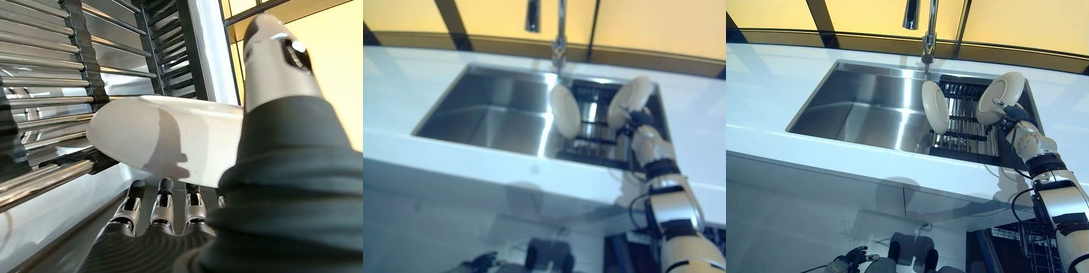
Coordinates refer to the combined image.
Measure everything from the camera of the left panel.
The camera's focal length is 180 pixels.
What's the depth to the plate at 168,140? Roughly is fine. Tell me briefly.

Looking through the camera, the plate at 168,140 is about 4 inches away.

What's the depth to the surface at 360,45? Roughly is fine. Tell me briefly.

Looking through the camera, the surface at 360,45 is about 11 inches away.

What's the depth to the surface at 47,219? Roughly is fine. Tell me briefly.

Looking through the camera, the surface at 47,219 is about 10 inches away.

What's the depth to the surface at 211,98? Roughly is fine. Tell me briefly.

Looking through the camera, the surface at 211,98 is about 10 inches away.

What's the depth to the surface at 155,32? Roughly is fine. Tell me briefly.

Looking through the camera, the surface at 155,32 is about 10 inches away.

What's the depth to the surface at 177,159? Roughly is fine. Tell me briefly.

Looking through the camera, the surface at 177,159 is about 4 inches away.

